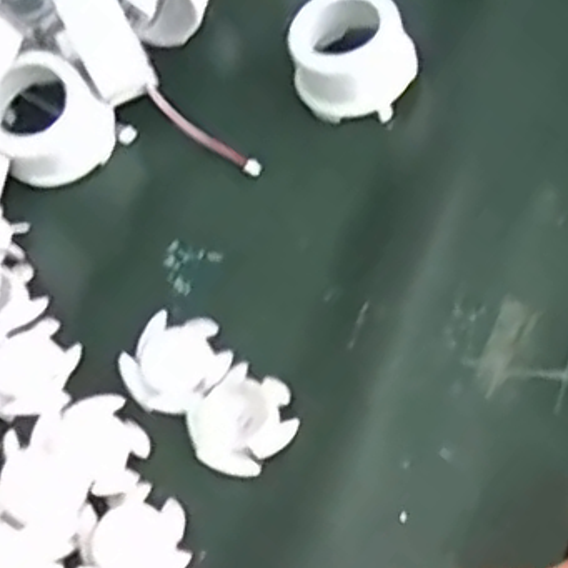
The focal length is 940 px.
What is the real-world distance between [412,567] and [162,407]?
0.387 ft

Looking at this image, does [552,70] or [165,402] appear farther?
[552,70]

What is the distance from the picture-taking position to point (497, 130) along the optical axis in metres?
0.416

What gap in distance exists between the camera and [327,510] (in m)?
0.349

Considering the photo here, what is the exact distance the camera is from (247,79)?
463 mm

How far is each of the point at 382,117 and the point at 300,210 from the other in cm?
5.8

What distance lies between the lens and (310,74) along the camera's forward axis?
419mm

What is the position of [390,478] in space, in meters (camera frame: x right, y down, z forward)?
(0.041, 0.075, 0.351)

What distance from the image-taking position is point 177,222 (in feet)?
1.409

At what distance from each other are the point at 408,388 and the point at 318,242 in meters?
0.077

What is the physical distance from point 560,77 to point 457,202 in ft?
0.266

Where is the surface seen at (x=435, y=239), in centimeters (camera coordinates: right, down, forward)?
(6.4, -1.9, 39.4)

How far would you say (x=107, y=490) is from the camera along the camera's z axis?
1.195ft

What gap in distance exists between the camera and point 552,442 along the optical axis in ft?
1.123

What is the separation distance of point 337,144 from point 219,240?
67 millimetres

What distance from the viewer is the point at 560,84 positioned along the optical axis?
42.2cm

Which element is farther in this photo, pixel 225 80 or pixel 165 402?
pixel 225 80

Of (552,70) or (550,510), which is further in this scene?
(552,70)

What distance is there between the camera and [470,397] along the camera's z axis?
0.359m

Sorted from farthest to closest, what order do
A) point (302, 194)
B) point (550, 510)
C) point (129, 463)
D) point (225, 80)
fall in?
point (225, 80) → point (302, 194) → point (129, 463) → point (550, 510)

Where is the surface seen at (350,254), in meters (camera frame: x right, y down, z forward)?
(0.029, -0.012, 0.399)

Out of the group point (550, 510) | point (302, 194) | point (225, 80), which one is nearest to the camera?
point (550, 510)

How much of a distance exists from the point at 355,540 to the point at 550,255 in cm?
14.1
